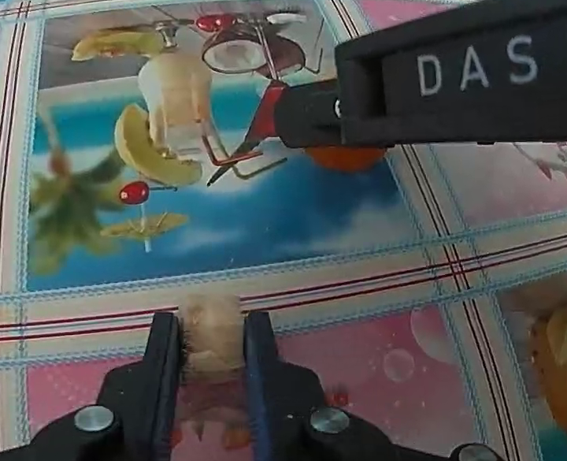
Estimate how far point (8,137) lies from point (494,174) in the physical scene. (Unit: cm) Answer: 18.2 cm.
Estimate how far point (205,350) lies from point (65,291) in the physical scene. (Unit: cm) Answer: 4.6 cm.
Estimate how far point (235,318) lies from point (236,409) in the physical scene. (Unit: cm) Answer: 2.5 cm.
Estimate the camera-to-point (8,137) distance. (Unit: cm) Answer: 14.8 cm.
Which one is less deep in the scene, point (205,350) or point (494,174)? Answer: Point (205,350).
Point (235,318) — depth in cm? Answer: 11.7 cm.
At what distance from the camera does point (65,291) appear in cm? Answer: 12.7 cm.
